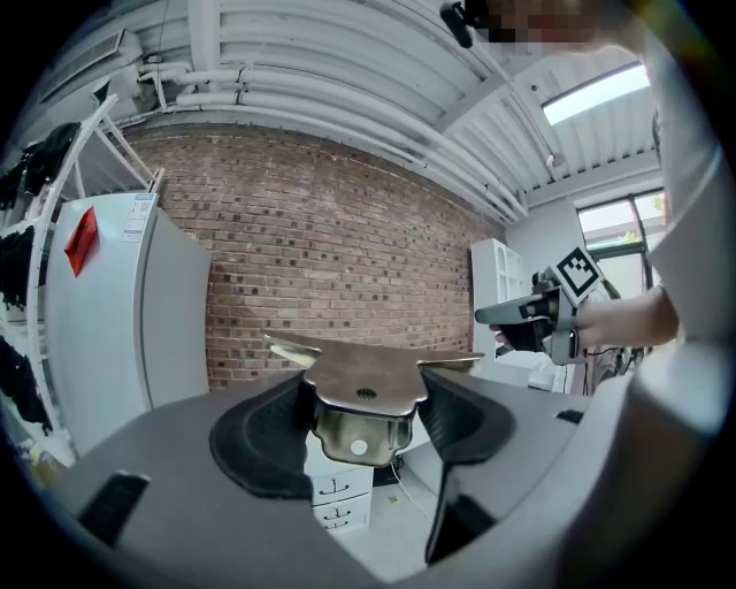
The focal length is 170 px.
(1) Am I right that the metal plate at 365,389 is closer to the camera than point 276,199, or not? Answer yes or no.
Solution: yes
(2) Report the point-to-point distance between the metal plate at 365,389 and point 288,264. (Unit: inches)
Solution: approximately 39.0in
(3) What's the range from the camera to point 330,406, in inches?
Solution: approximately 2.5in
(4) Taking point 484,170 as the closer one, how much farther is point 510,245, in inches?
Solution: approximately 38.9in
